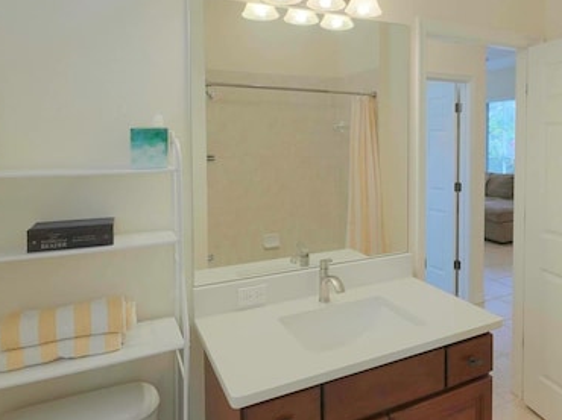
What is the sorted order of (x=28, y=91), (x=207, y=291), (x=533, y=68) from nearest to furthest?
1. (x=28, y=91)
2. (x=207, y=291)
3. (x=533, y=68)

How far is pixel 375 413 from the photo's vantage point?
1.34 meters

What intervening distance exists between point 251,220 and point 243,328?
40 centimetres

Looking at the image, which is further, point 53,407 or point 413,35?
point 413,35

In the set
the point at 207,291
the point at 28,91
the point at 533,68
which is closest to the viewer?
the point at 28,91

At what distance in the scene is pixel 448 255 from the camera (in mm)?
3867

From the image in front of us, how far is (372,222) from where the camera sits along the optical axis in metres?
1.94

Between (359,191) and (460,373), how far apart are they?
2.71 ft

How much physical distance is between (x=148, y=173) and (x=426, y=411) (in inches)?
46.5

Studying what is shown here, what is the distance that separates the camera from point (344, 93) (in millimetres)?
1817

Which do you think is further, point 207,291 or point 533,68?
point 533,68

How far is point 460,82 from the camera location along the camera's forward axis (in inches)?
138

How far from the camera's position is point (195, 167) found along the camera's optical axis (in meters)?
1.61

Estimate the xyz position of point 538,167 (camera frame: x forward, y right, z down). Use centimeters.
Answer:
(212, 138, -22)

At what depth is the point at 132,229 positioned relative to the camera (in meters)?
1.56

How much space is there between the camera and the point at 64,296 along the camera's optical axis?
1.53m

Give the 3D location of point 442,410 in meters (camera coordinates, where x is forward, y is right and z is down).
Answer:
(1.44, 0.54, 0.65)

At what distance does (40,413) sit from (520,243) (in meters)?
2.26

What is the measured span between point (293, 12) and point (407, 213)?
3.41 ft

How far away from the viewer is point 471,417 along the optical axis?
1493mm

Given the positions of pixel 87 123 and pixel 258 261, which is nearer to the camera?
pixel 87 123

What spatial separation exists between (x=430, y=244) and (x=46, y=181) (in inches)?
135

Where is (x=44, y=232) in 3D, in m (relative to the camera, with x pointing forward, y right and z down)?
(1.31, -0.63, 0.05)
